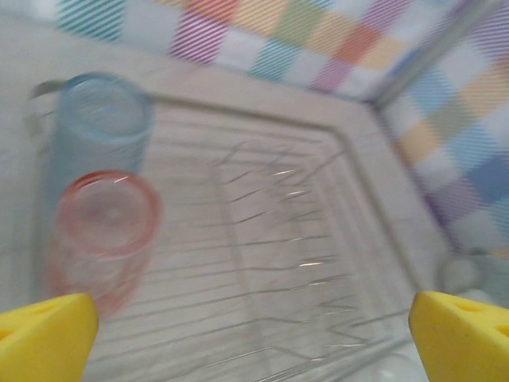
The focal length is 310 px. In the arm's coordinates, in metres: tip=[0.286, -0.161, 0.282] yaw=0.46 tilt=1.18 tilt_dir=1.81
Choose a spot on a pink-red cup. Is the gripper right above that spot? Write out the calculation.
Pink-red cup: pixel (103, 231)
Going straight down, the gripper lands: below the image
Gap right in the image ≈ -0.046 m
Gap up in the image ≈ 0.067 m
Image right, in the arm's axes = (cos(yaw), sin(yaw)) = (cos(0.46), sin(0.46)) = (0.896, 0.444)
Image up, in the arm's axes = (-sin(yaw), cos(yaw)) = (-0.444, 0.896)
Move = gap right × image right + gap up × image up = -0.046 × (0.896, 0.444) + 0.067 × (-0.444, 0.896) = (-0.071, 0.040) m
Goal = tip + move = (0.286, -0.161) + (-0.071, 0.040) = (0.215, -0.121) m
Length of the move = √((-0.071)² + 0.040²) = 0.081 m
Lined up (within 0.02 m)? 0.081 ≥ 0.02, so no
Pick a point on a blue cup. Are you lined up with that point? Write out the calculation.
Blue cup: pixel (103, 119)
Going straight down, the gripper lands: below the image
Gap right in the image ≈ -0.070 m
Gap up in the image ≈ 0.151 m
Image right, in the arm's axes = (cos(yaw), sin(yaw)) = (cos(0.46), sin(0.46)) = (0.896, 0.444)
Image up, in the arm's axes = (-sin(yaw), cos(yaw)) = (-0.444, 0.896)
Move = gap right × image right + gap up × image up = -0.070 × (0.896, 0.444) + 0.151 × (-0.444, 0.896) = (-0.130, 0.104) m
Goal = tip + move = (0.286, -0.161) + (-0.130, 0.104) = (0.156, -0.057) m
Length of the move = √((-0.130)² + 0.104²) = 0.166 m
Lined up (within 0.02 m)? 0.166 ≥ 0.02, so no
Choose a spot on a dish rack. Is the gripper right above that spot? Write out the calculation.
Dish rack: pixel (302, 263)
Going straight down, the gripper lands: below the image
Gap right in the image ≈ 0.223 m
Gap up in the image ≈ 0.172 m
Image right, in the arm's axes = (cos(yaw), sin(yaw)) = (cos(0.46), sin(0.46)) = (0.896, 0.444)
Image up, in the arm's axes = (-sin(yaw), cos(yaw)) = (-0.444, 0.896)
Move = gap right × image right + gap up × image up = 0.223 × (0.896, 0.444) + 0.172 × (-0.444, 0.896) = (0.123, 0.253) m
Goal = tip + move = (0.286, -0.161) + (0.123, 0.253) = (0.409, 0.092) m
Length of the move = √(0.123² + 0.253²) = 0.281 m
Lined up (within 0.02 m)? 0.281 ≥ 0.02, so no
